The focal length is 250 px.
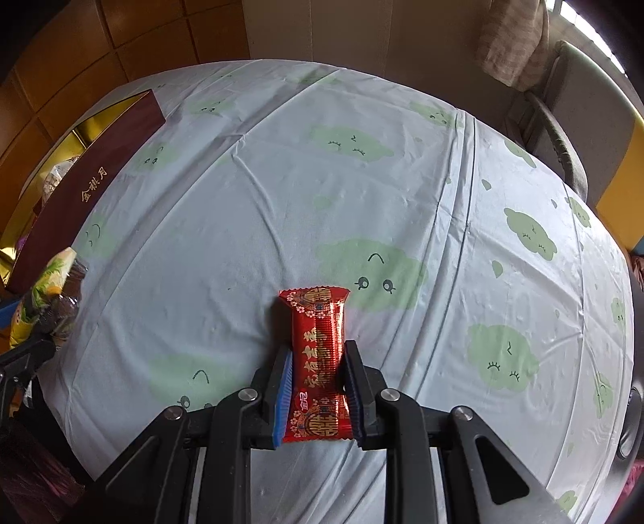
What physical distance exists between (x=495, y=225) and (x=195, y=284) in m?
0.220

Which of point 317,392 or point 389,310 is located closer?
point 317,392

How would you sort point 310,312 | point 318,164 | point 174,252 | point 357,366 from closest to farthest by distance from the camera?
point 357,366 < point 310,312 < point 174,252 < point 318,164

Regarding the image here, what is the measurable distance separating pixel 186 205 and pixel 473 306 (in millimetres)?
207

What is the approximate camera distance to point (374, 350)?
0.122 meters

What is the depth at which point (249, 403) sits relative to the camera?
0.073 m

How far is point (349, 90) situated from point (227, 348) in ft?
0.952

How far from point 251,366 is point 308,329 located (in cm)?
3.6

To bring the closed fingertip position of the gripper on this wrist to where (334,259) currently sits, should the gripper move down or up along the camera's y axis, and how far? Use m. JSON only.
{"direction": "up", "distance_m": 0.049}

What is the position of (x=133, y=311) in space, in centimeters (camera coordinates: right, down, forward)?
(-11.7, 1.9, 12.6)

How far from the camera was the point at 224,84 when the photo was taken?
24.9 centimetres

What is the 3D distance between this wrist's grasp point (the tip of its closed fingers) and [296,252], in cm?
5.6

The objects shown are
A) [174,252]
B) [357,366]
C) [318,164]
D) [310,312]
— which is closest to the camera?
[357,366]

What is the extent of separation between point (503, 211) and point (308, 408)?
0.210 m

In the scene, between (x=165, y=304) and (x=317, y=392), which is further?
(x=165, y=304)

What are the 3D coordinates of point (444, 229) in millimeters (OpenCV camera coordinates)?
(89, -36, 152)

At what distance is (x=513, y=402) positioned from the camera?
106 mm

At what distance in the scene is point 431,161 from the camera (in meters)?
0.179

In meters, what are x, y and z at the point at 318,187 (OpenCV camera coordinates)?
(0.001, -0.065, 0.162)

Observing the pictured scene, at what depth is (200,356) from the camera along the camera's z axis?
11.8cm

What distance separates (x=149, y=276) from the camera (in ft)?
0.445

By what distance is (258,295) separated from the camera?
0.133 metres

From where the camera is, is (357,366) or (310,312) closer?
(357,366)

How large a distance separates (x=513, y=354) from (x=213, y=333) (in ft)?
0.608

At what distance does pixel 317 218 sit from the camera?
0.152m

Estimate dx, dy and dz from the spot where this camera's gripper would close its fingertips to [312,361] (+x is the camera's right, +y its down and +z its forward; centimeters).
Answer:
(-0.3, 0.0, -2.1)

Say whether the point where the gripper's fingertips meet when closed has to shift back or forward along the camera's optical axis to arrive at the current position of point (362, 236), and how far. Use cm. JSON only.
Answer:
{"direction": "forward", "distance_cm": 1.9}
